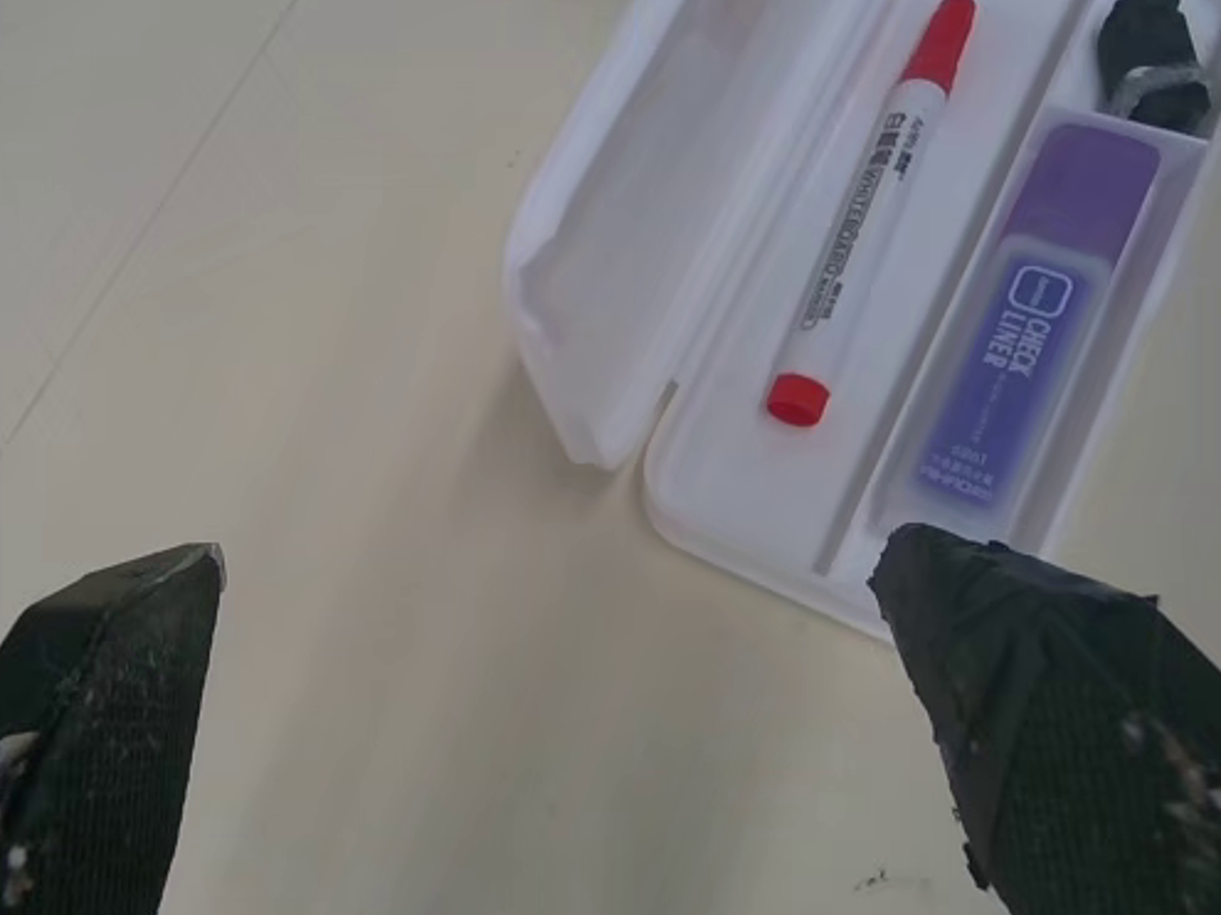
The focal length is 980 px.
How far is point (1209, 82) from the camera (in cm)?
22.7
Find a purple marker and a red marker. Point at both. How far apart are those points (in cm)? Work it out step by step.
Purple marker: pixel (1093, 176), depth ≈ 22.5 cm
Red marker: pixel (812, 358), depth ≈ 22.8 cm
Gap across the image ≈ 7.8 cm
Depth gap = 22.8 − 22.5 = 0.3 cm
Distance = √(gap across the image² + depth gap²) = √(7.8² + 0.3²) = 7.8 cm
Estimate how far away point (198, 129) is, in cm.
31.1
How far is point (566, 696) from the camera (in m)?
0.227
